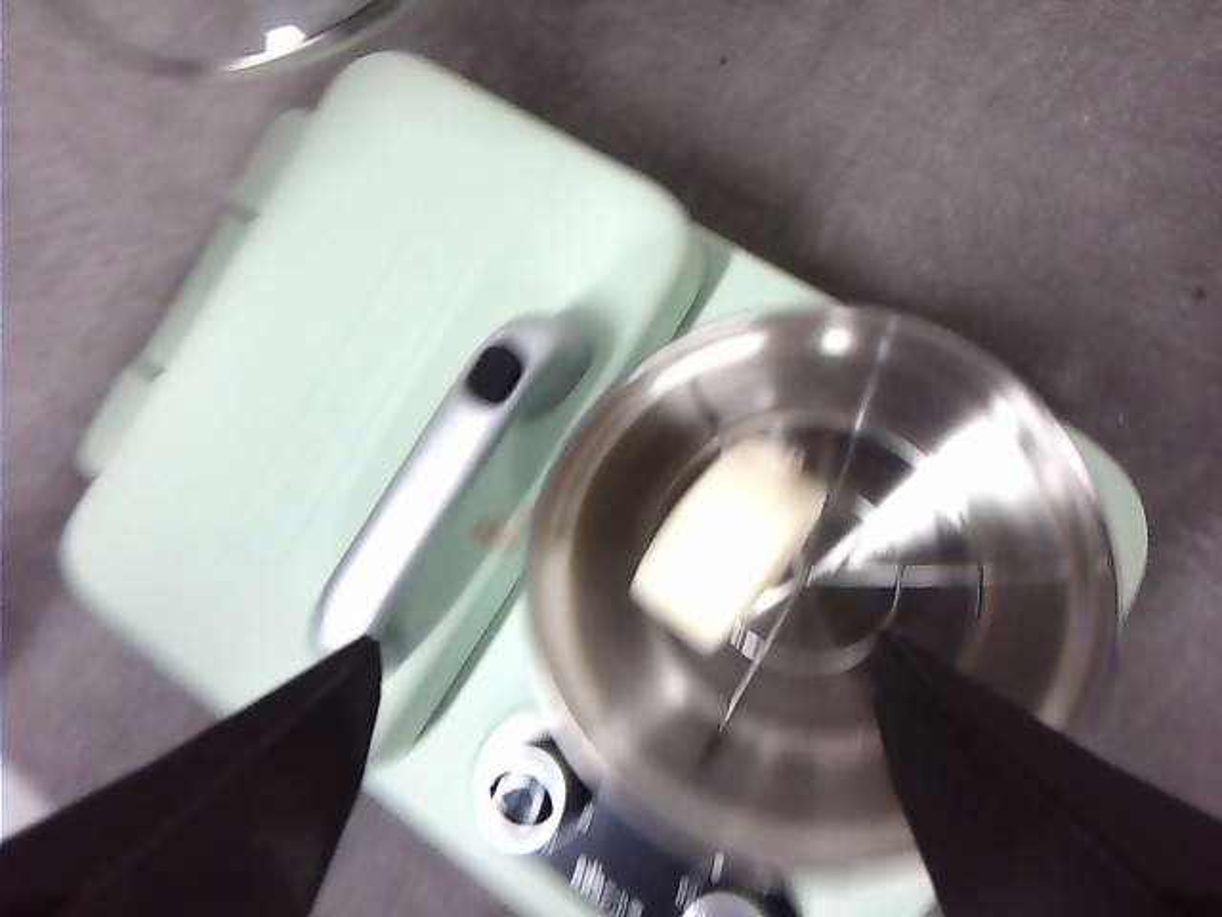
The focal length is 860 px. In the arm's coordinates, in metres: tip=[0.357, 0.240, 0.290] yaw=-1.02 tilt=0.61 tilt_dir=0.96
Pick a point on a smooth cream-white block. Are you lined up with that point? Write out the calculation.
Smooth cream-white block: pixel (739, 524)
Spot straight below the gripper: (760, 637)
Gap right in the picture ≈ -0.001 m
Gap up in the picture ≈ 0.033 m
Picture right, in the arm's axes = (cos(yaw), sin(yaw)) = (cos(-1.02), sin(-1.02)) = (0.523, -0.852)
Picture up, in the arm's axes = (-sin(yaw), cos(yaw)) = (0.852, 0.523)
Move = gap right × picture right + gap up × picture up = -0.001 × (0.523, -0.852) + 0.033 × (0.852, 0.523) = (0.028, 0.018) m
New position = tip + move = (0.357, 0.240) + (0.028, 0.018) = (0.385, 0.258) m
Distance to move = √(0.028² + 0.018²) = 0.033 m
Lined up (within 0.02 m)? 0.033 ≥ 0.02, so no
